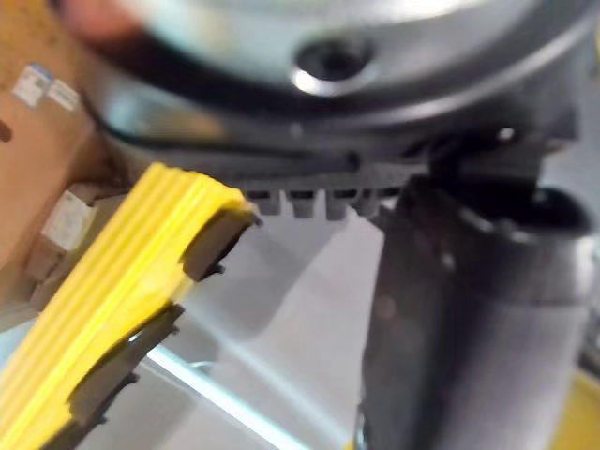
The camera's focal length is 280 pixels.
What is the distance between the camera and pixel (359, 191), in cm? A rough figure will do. About 9 cm
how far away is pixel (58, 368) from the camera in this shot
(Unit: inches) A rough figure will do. About 13 in
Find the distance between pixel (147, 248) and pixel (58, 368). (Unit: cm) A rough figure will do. About 19 cm
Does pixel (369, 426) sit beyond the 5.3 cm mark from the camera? Yes
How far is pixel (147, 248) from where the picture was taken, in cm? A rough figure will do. About 29 cm
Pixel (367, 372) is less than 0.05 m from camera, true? No
